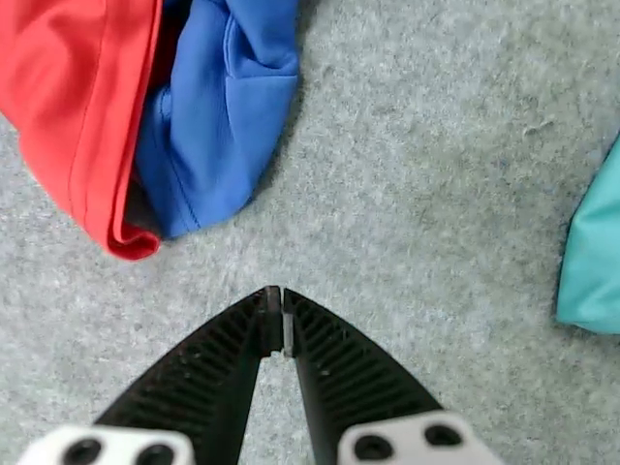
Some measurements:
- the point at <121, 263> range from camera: 23.4 centimetres
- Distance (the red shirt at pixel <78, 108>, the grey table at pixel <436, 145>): 16.4 centimetres
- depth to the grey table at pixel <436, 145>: 22.4 centimetres
